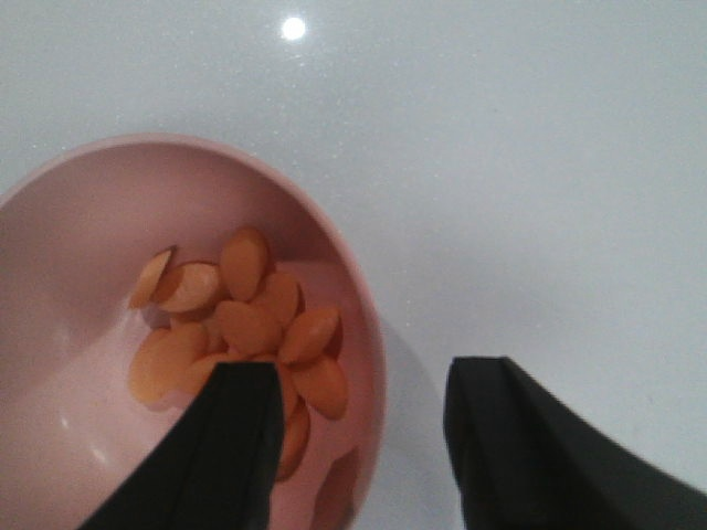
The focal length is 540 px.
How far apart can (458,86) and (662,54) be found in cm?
7.3

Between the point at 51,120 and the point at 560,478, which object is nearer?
the point at 560,478

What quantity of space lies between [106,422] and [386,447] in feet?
0.331

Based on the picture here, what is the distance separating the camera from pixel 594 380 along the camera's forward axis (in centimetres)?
18.9

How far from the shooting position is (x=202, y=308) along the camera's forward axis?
0.199 meters

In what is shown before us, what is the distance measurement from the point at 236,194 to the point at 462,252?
8.4 cm

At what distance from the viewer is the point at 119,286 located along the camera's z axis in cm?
19.7

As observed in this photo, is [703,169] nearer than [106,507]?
No

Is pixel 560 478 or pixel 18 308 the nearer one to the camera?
pixel 560 478

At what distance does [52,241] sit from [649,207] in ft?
0.666

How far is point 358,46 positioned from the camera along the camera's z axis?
0.216 metres

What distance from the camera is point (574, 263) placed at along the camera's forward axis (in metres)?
0.195

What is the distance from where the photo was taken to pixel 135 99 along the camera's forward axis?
22.5 centimetres

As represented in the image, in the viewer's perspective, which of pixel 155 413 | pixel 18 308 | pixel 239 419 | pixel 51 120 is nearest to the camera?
pixel 239 419

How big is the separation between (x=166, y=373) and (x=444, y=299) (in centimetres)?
10.4

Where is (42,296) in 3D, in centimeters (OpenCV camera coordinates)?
(-10.3, 1.5, 18.3)

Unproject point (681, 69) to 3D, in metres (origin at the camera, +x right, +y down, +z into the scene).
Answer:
(0.120, -0.066, 0.198)

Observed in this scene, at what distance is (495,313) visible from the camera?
19.7 cm

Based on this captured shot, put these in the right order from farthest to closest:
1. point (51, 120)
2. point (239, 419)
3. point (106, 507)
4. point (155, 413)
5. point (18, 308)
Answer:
point (51, 120), point (155, 413), point (18, 308), point (239, 419), point (106, 507)

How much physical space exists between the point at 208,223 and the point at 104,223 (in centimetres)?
3.3

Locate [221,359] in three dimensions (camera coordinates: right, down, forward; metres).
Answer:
(-0.045, 0.038, 0.192)

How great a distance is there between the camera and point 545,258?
197mm

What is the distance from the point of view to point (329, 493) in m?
0.156
